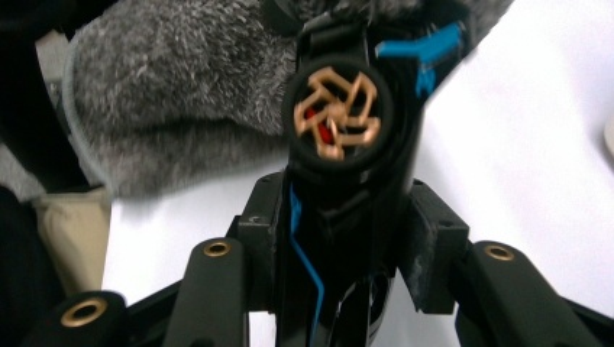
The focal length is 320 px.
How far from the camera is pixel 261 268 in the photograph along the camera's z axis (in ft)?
0.24

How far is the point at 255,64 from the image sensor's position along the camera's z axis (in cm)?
16.3

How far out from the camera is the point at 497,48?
0.926ft

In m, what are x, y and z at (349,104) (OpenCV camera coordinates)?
(0.010, -0.015, 0.070)

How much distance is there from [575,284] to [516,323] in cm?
17.0

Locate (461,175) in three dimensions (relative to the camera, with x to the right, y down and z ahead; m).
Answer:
(0.102, 0.002, 0.206)

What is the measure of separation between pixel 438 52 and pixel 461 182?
15.5 cm

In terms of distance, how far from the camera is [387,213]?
0.08 m

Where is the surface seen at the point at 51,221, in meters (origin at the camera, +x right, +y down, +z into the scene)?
(-0.228, 0.044, 0.279)

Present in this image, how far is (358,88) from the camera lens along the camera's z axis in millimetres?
71

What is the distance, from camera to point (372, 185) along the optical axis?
73 mm

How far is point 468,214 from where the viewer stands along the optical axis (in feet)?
0.63

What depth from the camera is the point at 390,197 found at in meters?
0.07

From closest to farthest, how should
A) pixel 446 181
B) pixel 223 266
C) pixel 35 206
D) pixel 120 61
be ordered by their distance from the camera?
pixel 223 266 → pixel 120 61 → pixel 446 181 → pixel 35 206

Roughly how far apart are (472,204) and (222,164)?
16.0cm

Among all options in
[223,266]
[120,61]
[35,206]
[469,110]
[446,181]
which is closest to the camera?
[223,266]

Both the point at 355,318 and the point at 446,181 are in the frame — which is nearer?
the point at 355,318

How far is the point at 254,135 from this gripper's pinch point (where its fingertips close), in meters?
0.11

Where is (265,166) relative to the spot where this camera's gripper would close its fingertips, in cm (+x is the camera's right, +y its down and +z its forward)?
(-3.6, -1.1, 9.4)

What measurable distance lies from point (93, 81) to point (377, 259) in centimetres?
18.0

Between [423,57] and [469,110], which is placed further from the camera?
[469,110]

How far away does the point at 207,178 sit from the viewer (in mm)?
201

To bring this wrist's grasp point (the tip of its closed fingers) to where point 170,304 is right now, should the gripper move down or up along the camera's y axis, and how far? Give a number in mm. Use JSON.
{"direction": "down", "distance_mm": 20}

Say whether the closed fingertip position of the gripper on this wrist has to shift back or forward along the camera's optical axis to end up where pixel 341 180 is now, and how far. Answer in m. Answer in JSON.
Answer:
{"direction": "back", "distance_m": 0.040}

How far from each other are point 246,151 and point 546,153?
20.7 cm

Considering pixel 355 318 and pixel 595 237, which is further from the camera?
pixel 595 237

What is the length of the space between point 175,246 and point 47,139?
0.33 m
